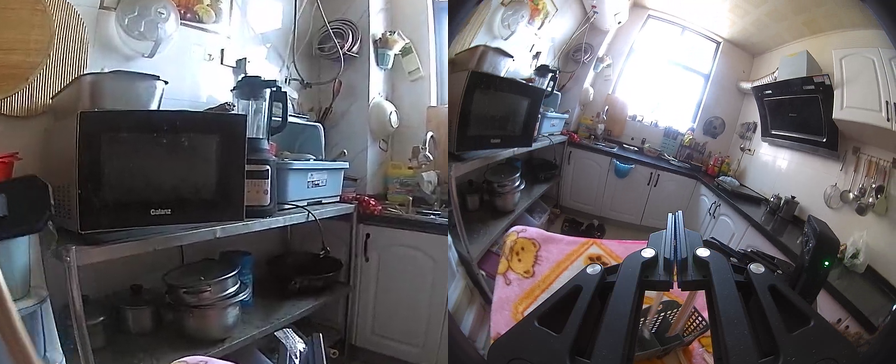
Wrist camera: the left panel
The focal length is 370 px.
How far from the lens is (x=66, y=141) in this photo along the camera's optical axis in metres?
0.789

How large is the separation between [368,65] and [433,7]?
70.6 cm

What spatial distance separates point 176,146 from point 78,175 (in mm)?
225

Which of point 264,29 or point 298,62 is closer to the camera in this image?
point 264,29

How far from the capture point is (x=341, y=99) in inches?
70.63

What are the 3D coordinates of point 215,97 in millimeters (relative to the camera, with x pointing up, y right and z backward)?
(339, -44, -1448)

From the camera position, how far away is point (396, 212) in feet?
4.624

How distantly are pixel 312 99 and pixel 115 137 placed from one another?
4.255 feet

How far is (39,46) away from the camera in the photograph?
93.4 cm

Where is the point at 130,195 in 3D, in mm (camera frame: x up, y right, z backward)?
(-23, -203, -778)

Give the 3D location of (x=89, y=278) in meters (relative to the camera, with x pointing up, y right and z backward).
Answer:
(-0.283, -0.439, -1.090)

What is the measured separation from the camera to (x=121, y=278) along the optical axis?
3.813 feet

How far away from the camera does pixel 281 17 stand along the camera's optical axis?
165.7 cm

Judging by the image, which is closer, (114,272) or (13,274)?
(13,274)

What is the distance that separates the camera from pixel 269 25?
1.614 metres

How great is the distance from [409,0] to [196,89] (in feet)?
4.692

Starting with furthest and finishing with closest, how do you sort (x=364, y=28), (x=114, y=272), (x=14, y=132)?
(x=364, y=28)
(x=114, y=272)
(x=14, y=132)

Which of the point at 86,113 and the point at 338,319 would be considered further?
the point at 338,319

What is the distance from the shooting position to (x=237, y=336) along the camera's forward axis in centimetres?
103.0

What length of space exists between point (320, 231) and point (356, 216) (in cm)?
20.6

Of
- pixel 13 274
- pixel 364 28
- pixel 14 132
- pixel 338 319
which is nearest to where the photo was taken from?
pixel 13 274

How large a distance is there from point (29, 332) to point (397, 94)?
1997 millimetres

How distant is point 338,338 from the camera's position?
1.436m
